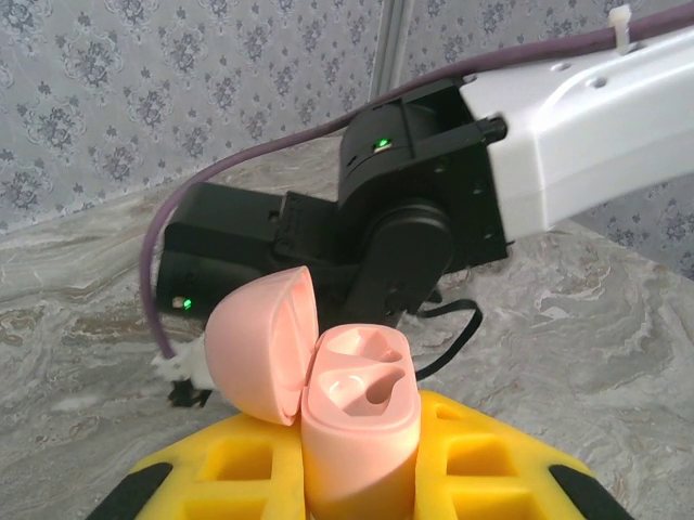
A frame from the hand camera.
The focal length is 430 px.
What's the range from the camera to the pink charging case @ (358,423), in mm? Its depth is about 64 mm.
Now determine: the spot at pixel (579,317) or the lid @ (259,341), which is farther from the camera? The spot at pixel (579,317) is further away.
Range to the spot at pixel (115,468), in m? Looks like 0.319 m.
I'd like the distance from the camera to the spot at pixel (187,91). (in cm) Somewhere near 59.6 cm.
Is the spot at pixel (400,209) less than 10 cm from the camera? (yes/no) No
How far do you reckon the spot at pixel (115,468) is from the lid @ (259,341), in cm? About 33.6 cm apart.
